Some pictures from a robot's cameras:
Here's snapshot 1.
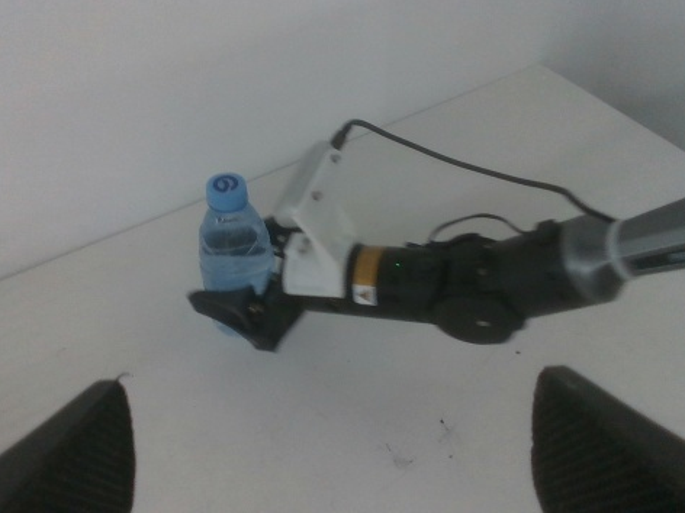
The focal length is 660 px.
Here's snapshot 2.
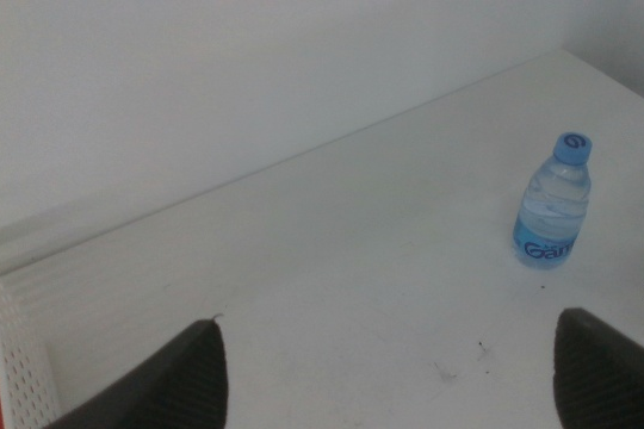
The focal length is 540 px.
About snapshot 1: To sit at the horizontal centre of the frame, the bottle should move right.
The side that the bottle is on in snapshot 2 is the right.
